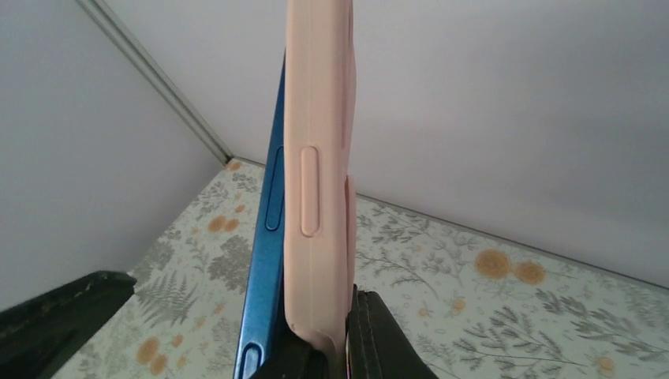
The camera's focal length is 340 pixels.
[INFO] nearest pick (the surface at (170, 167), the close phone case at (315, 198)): close phone case at (315, 198)
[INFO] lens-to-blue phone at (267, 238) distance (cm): 7.1
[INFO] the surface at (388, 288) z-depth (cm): 44.2
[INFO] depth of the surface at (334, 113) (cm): 6.9
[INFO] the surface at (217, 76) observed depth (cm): 54.7
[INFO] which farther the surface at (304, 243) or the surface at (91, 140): surface at (91, 140)
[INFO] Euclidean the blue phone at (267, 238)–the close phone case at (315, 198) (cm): 1.4
